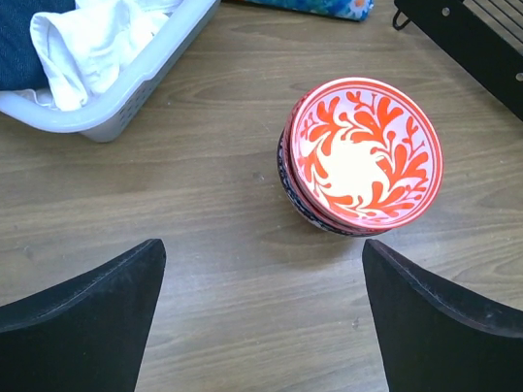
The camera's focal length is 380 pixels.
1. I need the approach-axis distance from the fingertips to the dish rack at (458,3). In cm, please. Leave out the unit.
28.9
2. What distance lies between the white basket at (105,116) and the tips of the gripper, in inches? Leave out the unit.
5.8
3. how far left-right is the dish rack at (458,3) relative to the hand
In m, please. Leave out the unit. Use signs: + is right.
0.176
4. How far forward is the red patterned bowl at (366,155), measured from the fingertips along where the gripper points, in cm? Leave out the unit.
14.9
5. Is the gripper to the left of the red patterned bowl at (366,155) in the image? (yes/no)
Yes
